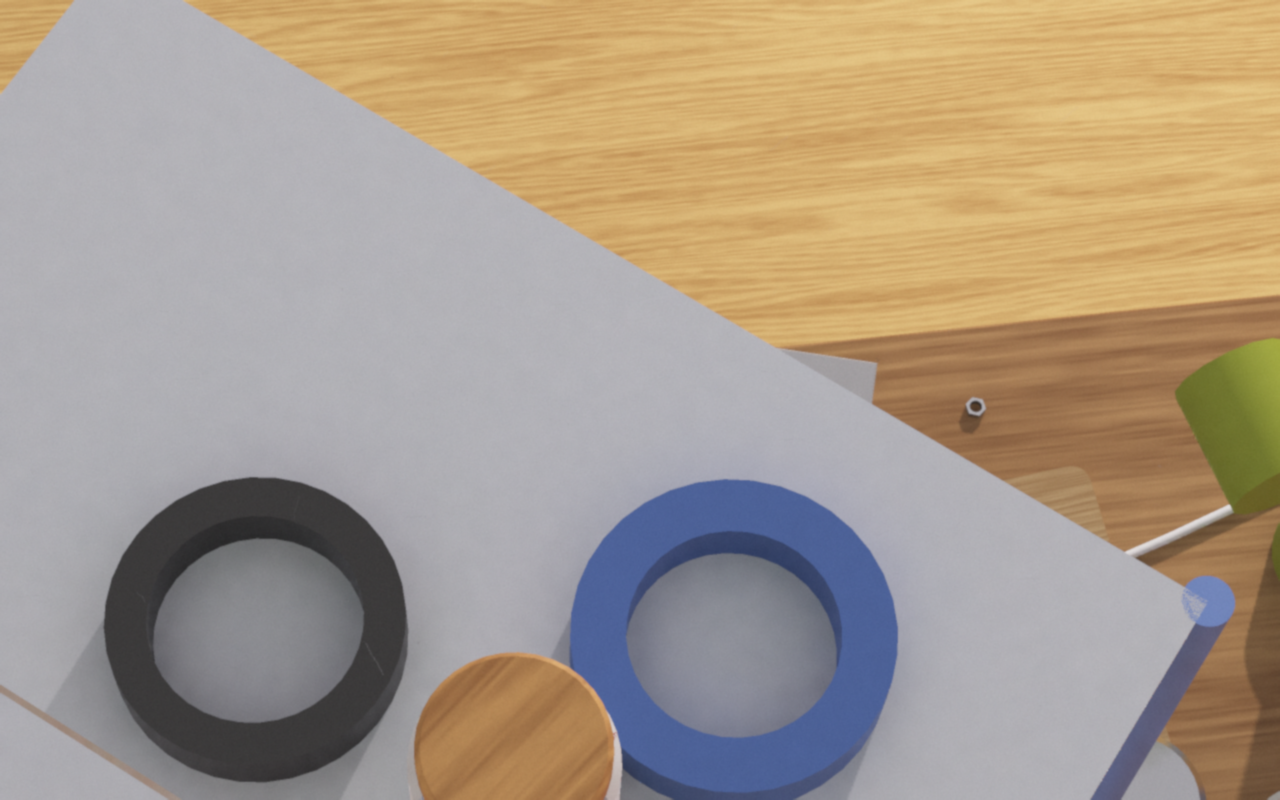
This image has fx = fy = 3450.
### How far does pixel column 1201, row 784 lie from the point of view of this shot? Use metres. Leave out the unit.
1.69

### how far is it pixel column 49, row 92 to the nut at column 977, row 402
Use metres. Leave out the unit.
0.71

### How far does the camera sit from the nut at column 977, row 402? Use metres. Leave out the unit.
1.88

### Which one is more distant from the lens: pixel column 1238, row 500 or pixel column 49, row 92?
pixel column 1238, row 500

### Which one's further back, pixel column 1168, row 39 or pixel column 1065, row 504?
pixel column 1168, row 39

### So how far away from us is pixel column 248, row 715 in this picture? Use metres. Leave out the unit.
1.22

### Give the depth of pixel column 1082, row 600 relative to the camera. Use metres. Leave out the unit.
1.24

